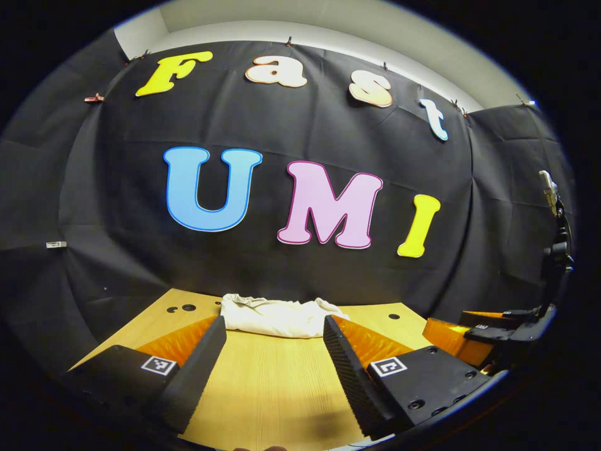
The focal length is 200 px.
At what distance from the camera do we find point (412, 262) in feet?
2.593

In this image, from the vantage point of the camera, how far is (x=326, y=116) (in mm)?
650

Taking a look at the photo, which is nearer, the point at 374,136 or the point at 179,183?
the point at 179,183

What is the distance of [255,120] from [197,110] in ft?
0.760

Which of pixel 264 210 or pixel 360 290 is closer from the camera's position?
pixel 264 210

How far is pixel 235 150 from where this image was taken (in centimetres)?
60.1

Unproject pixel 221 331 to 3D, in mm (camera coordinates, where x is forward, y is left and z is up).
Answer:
(119, 55, -88)

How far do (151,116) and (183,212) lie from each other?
1.602 feet

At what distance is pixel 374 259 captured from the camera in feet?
2.495

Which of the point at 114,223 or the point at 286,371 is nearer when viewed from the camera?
the point at 286,371

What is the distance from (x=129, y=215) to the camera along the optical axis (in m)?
0.573

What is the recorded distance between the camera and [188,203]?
598 millimetres

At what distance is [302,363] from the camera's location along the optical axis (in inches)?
16.83

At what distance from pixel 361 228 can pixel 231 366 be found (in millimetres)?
655

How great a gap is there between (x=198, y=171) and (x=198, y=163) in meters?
0.032

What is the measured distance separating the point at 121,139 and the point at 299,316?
1.089m

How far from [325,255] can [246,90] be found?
2.560ft

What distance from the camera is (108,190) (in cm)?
51.9

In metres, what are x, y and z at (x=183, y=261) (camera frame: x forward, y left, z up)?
(0.680, 0.456, -0.161)

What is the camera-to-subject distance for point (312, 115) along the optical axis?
642mm

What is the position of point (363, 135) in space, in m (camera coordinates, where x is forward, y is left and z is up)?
(0.686, -0.255, 0.395)
